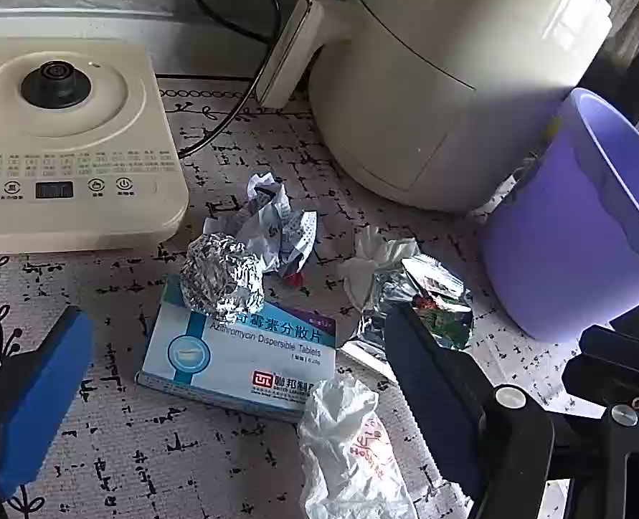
Along the camera's viewing axis, the crumpled white wrapper located at <349, 459> is twenty-two centimetres out.
Of the foil ball located at <223, 273> and the purple bucket located at <596, 215>, the lower depth value goes to the foil ball.
The spot at pixel <163, 349> lies at a distance from the cream air fryer located at <452, 71> of about twenty-six centimetres.
Out of the cream air fryer located at <452, 71> and the blue-white medicine box located at <241, 357>, the one further from the camera is the cream air fryer.
Measured point to point, the foil ball located at <223, 273> and the blue-white medicine box located at <241, 357> are five centimetres apart.
